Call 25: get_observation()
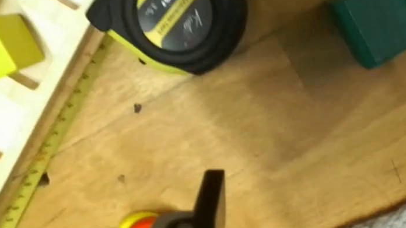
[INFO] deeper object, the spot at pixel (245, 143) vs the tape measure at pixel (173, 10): the spot at pixel (245, 143)
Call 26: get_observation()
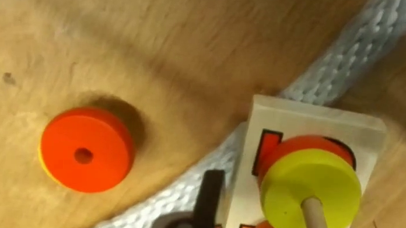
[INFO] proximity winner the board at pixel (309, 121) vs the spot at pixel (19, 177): the board at pixel (309, 121)
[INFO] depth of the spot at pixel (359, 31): 6 inches
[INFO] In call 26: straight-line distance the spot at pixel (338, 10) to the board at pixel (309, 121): 2 inches
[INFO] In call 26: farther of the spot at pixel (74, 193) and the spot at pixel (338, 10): the spot at pixel (74, 193)
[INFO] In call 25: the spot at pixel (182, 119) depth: 10 inches
